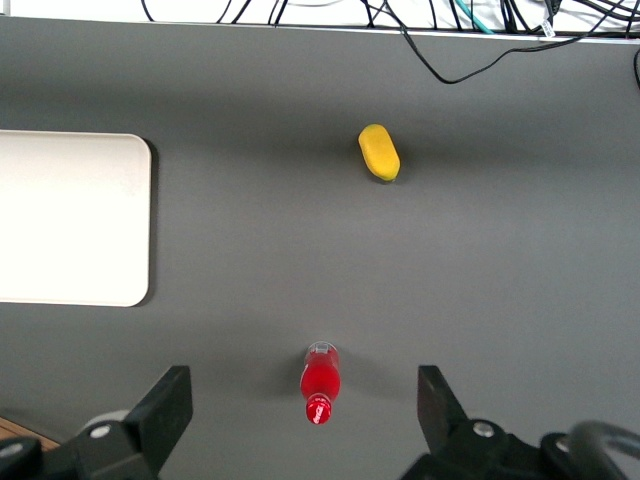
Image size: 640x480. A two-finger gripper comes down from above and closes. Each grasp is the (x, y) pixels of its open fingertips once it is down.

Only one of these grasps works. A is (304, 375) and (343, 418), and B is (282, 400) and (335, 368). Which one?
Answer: A

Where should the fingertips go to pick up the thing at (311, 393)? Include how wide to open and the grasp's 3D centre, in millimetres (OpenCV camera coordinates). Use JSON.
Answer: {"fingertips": [[298, 393], [340, 394]], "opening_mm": 50, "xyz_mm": [-7, 183, 457]}

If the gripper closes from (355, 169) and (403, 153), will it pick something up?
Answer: Yes

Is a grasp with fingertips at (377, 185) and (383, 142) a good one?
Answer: No

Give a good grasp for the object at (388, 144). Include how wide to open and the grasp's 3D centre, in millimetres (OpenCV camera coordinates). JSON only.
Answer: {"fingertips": [[357, 164], [396, 148]], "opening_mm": 64, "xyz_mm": [79, -127, 582]}

